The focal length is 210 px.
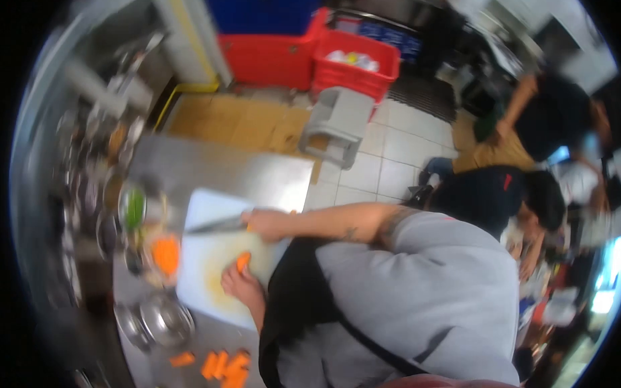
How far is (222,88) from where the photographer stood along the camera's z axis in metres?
1.471

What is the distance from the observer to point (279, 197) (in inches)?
24.54

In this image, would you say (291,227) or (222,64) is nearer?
(291,227)

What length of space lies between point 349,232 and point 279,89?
1348 mm

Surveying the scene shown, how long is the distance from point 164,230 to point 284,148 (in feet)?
3.709

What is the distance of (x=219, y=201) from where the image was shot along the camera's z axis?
1.916 feet

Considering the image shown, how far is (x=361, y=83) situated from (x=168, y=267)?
4.306ft

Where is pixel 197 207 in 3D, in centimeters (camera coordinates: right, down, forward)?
(-34.8, 4.1, 56.7)

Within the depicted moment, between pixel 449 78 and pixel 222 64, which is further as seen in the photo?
pixel 449 78

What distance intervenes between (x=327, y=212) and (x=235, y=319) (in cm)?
45.7

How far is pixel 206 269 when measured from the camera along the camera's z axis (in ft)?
1.767

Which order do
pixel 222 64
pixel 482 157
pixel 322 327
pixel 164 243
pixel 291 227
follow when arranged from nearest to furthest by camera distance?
1. pixel 322 327
2. pixel 291 227
3. pixel 164 243
4. pixel 482 157
5. pixel 222 64

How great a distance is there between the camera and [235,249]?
0.557m

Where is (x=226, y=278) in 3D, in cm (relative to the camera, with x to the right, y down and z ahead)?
(-22.7, 22.6, 48.5)

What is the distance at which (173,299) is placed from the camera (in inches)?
19.83

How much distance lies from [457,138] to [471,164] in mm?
805

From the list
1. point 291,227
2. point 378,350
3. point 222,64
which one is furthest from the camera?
point 222,64

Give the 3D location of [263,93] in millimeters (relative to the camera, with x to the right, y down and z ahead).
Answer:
(-403, -837, 1549)

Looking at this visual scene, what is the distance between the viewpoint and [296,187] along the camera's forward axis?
63.1 centimetres

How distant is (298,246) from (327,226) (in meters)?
0.167

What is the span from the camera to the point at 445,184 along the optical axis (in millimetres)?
957

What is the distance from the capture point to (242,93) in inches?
59.16

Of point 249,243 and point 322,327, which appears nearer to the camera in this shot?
point 322,327
